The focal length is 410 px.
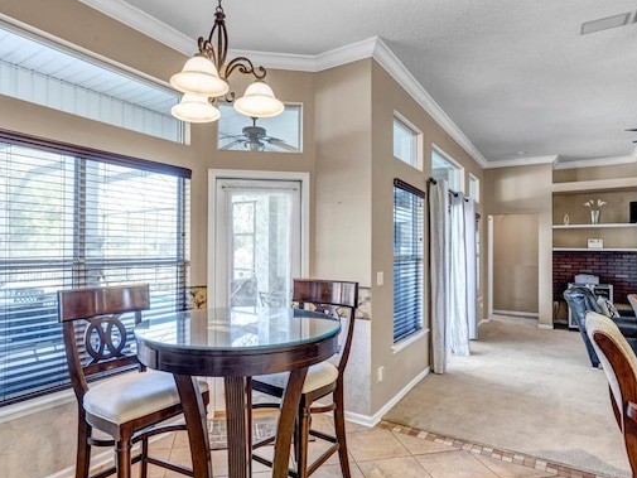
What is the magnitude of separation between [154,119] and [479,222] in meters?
5.80

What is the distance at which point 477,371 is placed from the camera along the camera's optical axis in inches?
178

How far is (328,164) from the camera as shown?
11.0 ft

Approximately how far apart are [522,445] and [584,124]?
4186 millimetres

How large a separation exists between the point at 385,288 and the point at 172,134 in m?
2.03

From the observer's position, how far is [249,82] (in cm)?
330

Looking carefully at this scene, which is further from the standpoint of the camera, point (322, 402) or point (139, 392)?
point (322, 402)

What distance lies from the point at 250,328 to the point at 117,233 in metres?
1.38

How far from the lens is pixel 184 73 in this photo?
5.56 feet

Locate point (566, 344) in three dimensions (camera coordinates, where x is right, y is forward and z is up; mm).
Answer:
(3473, 5830, -1491)

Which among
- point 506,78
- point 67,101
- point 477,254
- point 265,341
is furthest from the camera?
point 477,254

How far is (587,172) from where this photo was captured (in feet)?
24.2

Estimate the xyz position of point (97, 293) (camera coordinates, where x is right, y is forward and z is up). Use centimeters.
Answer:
(-109, 197, -27)

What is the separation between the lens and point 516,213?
738 cm

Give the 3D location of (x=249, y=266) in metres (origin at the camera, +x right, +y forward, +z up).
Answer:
(-0.56, 3.27, -0.23)

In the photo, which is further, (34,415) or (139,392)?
(34,415)

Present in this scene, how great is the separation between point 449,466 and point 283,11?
10.1 ft

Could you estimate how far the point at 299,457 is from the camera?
6.11ft

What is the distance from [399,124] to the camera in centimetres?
387

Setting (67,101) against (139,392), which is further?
(67,101)

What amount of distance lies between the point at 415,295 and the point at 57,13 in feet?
11.9

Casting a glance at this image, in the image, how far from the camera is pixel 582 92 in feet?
13.8

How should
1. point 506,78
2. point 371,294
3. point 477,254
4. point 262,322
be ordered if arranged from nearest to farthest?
point 262,322 < point 371,294 < point 506,78 < point 477,254
